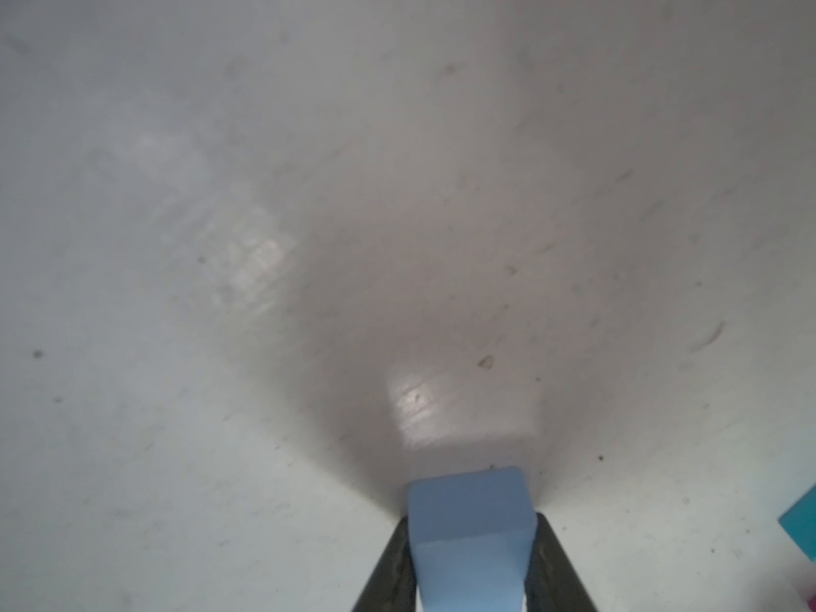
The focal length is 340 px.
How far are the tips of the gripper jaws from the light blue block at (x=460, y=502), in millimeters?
Something like 21mm.
